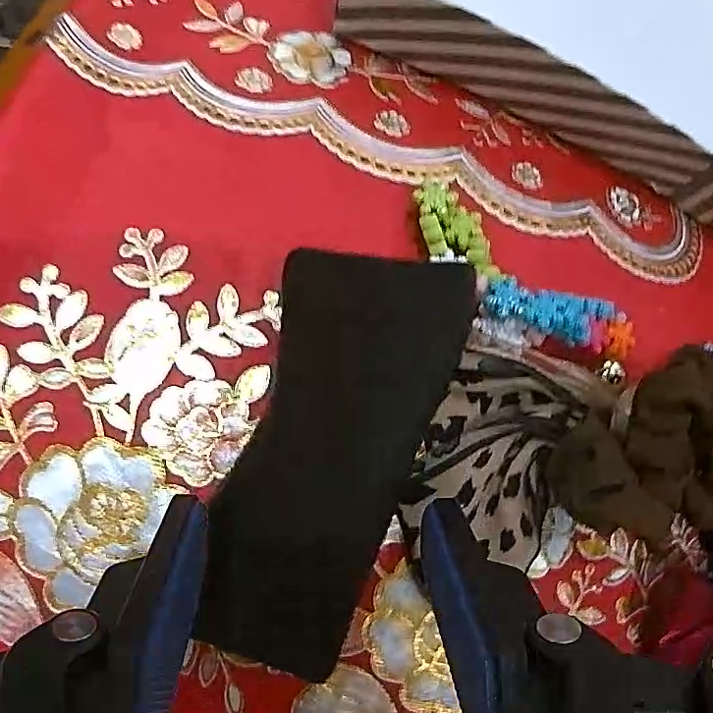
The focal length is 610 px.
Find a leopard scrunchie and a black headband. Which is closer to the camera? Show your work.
Leopard scrunchie: pixel (475, 437), depth ~ 16.0 cm
Black headband: pixel (340, 456), depth ~ 13.5 cm
Depths: 13.5 < 16.0
Answer: black headband
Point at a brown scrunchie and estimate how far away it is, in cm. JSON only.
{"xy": [662, 456], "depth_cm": 13.6}
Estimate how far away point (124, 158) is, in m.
0.178
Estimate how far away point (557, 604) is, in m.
0.164
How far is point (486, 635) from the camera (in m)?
0.079
